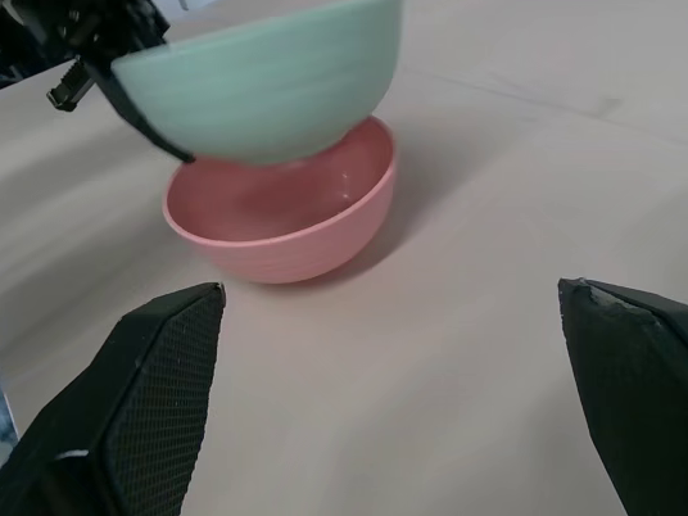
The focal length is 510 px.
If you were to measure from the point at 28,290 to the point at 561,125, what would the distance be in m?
0.368

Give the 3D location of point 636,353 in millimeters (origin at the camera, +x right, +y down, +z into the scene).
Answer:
(43, 14, 74)

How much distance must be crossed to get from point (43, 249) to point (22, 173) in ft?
0.464

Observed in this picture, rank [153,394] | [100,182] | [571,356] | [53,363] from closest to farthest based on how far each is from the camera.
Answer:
[153,394] < [571,356] < [53,363] < [100,182]

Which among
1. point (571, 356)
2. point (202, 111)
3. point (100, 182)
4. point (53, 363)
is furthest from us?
point (100, 182)

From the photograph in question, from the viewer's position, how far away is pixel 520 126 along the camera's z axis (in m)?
0.348

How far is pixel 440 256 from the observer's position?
0.271 metres

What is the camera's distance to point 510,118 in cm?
35.9

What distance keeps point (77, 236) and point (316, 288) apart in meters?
0.199

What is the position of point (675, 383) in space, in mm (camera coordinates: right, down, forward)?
(43, 16, 66)

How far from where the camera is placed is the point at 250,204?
305 millimetres

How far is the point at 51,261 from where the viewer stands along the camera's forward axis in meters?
0.343

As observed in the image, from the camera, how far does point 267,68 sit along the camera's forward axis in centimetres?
19.2

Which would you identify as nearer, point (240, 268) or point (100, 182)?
point (240, 268)

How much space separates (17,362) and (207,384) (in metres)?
0.245

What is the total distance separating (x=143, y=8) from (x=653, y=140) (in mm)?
306

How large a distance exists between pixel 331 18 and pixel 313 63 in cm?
1.8

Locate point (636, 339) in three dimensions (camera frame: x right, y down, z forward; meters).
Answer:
(0.043, 0.012, 0.074)

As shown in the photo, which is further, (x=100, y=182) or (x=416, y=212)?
(x=100, y=182)

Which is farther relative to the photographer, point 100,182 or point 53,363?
point 100,182

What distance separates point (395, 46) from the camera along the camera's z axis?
0.227m

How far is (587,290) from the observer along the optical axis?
91 mm

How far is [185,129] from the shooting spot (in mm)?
214
